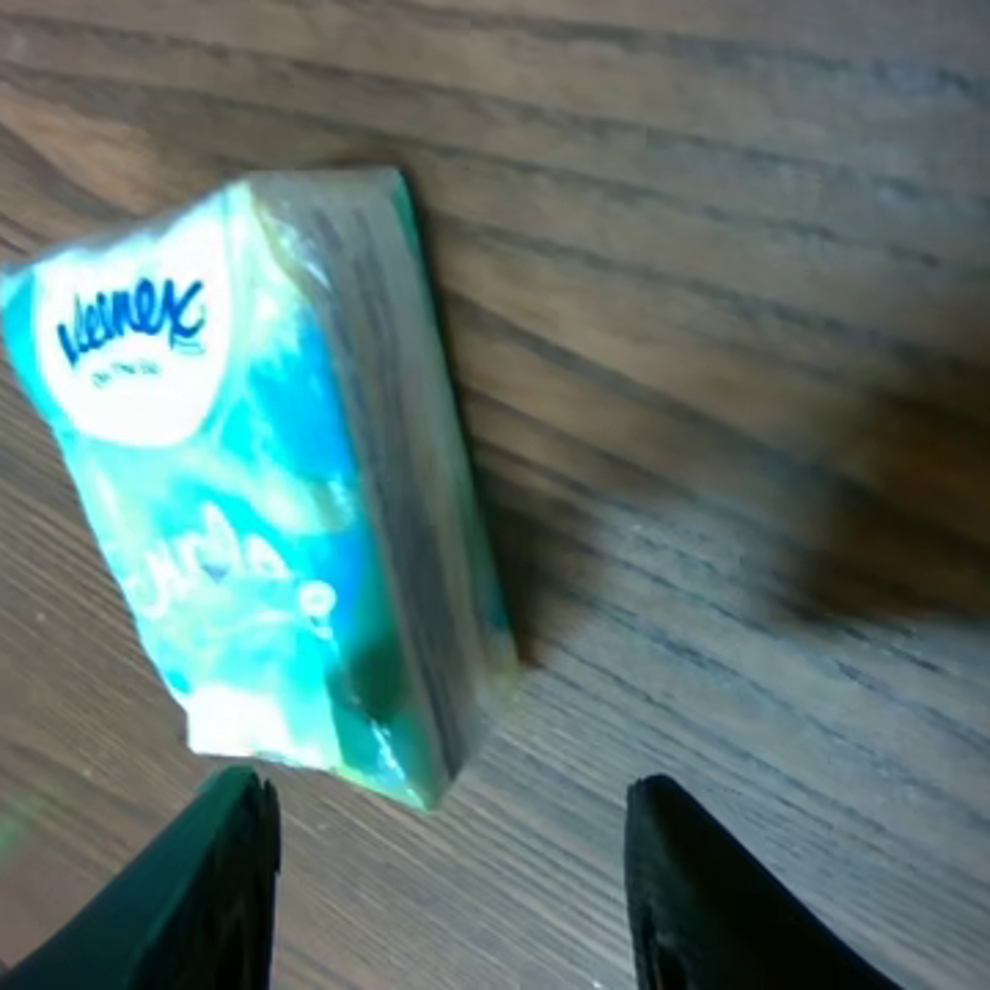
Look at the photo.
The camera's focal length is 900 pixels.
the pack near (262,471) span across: 1.9 in
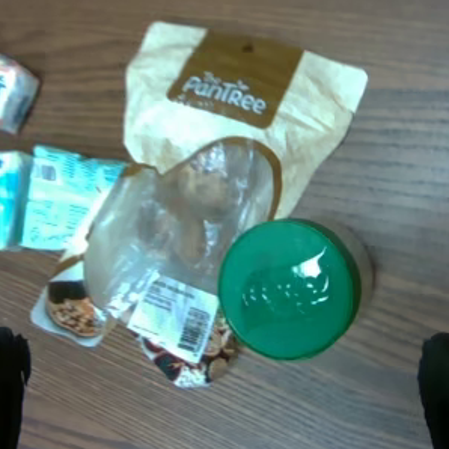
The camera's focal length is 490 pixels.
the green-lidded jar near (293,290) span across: 2.6 in
